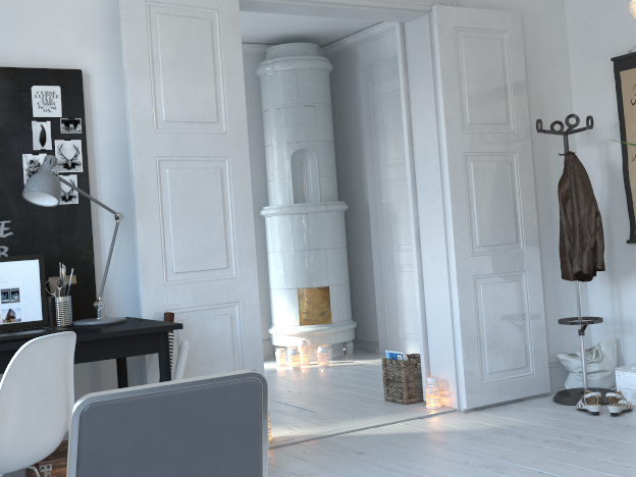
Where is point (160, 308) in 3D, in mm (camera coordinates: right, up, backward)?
(-729, -322, -4175)

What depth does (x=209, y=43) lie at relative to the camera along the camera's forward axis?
4.41 m

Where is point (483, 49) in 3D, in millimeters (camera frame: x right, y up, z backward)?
(985, 1126, -5370)

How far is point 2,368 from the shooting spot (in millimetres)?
3258

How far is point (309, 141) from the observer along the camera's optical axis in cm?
770

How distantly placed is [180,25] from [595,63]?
2765 mm

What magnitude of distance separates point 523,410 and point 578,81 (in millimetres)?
2137

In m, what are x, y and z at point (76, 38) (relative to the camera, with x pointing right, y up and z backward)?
(-1.13, 0.94, -4.17)

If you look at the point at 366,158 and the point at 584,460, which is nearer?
the point at 584,460

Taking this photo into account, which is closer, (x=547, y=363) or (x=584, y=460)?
(x=584, y=460)

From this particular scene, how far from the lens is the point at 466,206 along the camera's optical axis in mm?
5255

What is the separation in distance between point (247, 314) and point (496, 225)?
172 cm

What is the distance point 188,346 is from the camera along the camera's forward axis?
3986 millimetres

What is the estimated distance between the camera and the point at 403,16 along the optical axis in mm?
5288

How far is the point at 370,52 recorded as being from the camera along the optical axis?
7882 mm

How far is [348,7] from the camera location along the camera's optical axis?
4.98m

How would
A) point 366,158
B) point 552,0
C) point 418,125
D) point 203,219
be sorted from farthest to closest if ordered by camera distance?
point 366,158 → point 552,0 → point 418,125 → point 203,219

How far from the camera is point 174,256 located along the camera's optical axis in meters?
4.24

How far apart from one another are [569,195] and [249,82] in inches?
144

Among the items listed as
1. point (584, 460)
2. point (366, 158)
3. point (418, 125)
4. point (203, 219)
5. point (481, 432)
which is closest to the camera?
point (584, 460)

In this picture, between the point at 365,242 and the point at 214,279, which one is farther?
the point at 365,242

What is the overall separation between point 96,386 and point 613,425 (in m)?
2.58

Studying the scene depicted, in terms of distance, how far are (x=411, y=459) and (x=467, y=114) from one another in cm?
208
